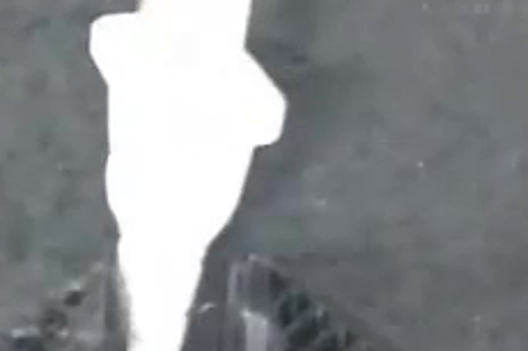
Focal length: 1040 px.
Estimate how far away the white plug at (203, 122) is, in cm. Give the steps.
True size ~ 1.9 cm
Opposite edges: (109, 133), (282, 114)
Apparent size = sqrt((282 - 109)**2 + (133 - 114)**2) = 174 px
Depth = focal length * true size / apparent size = 1040 * 1.9 / 174 = 11.4 cm
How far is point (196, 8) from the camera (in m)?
0.11
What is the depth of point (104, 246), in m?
0.13
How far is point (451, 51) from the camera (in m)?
0.12
